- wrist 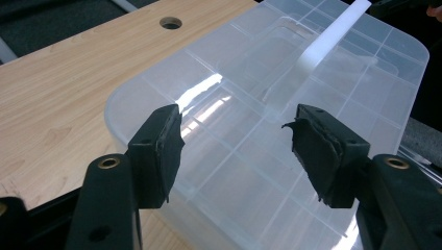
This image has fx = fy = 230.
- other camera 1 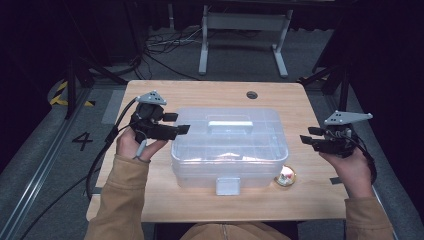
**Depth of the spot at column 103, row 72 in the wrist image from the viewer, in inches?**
about 15.6 inches

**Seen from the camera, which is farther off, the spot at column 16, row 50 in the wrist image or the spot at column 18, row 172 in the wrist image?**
the spot at column 16, row 50 in the wrist image

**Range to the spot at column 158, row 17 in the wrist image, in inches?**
about 20.1 inches

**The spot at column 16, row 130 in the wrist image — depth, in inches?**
about 12.4 inches

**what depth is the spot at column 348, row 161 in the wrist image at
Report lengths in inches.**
about 3.0 inches

